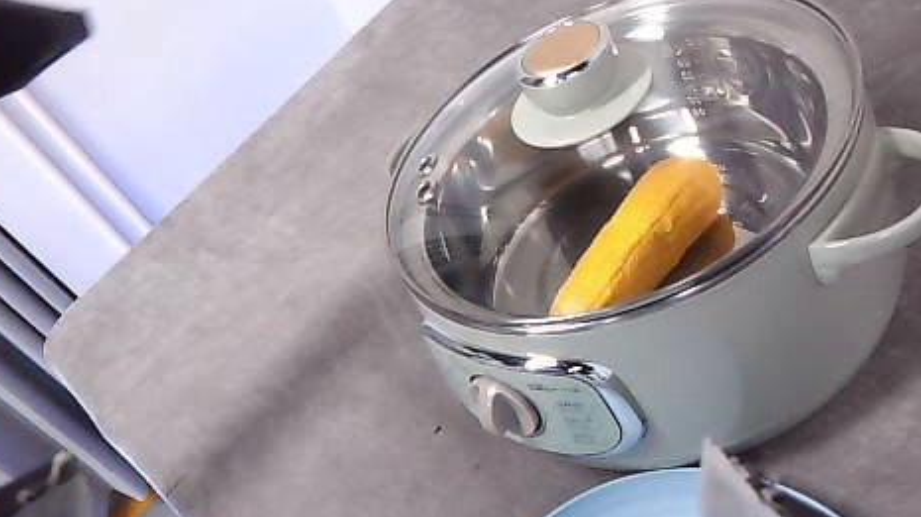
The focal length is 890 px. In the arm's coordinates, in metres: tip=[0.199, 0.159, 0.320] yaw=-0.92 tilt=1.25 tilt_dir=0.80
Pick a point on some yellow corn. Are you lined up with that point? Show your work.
Yellow corn: at (640, 238)
Spot straight below the gripper: below the picture
Offset right in the picture ~ 0.045 m
Offset up in the picture ~ 0.294 m
Picture right, in the arm's axes = (cos(yaw), sin(yaw)) = (cos(-0.92), sin(-0.92)) = (0.606, -0.796)
Picture up, in the arm's axes = (-sin(yaw), cos(yaw)) = (0.796, 0.606)
Move = offset right * picture right + offset up * picture up = 0.045 * (0.606, -0.796) + 0.294 * (0.796, 0.606) = (0.261, 0.142) m
Target = tip + move = (0.199, 0.159) + (0.261, 0.142) = (0.460, 0.301) m
Length of the move = sqrt(0.261**2 + 0.142**2) = 0.297 m
Lined up (within 0.02 m)? 0.297 >= 0.02, so no
